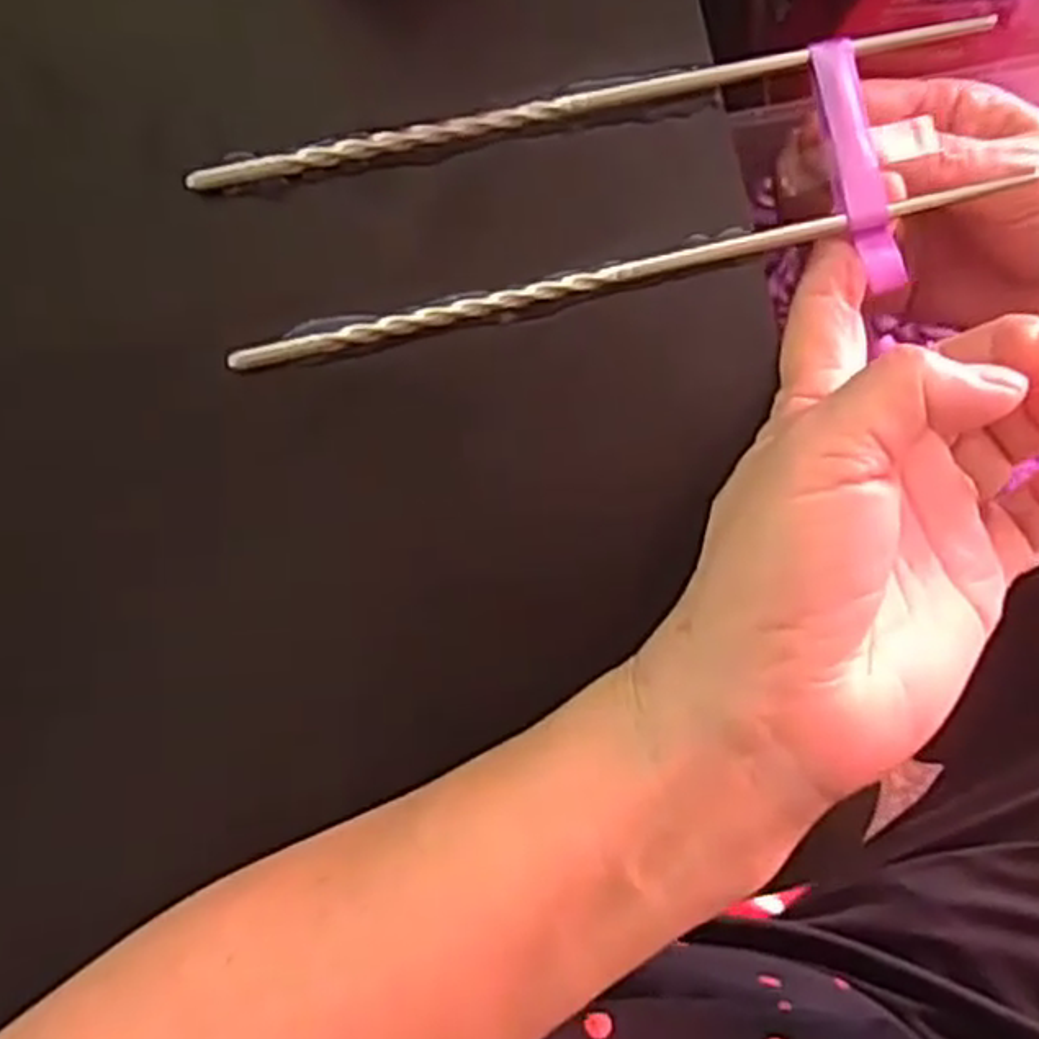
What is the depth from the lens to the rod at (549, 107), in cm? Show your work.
Opposite edges: (182, 184), (997, 21)
True span across the view ≈ 22.7 cm
Apparent span = √((997 - 182)² + (184 - 21)²) = 831 px
Focal length ≈ 1080 px
Depth = focal length × true span / apparent span = 1080 × 22.7 / 831 = 29.5 cm
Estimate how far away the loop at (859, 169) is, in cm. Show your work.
Opposite edges: (825, 43), (884, 300)
True span across the view ≈ 7.2 cm
Apparent span = √((884 - 825)² + (300 - 43)²) = 264 px
Depth = focal length × true span / apparent span = 1080 × 7.2 / 264 = 29.5 cm
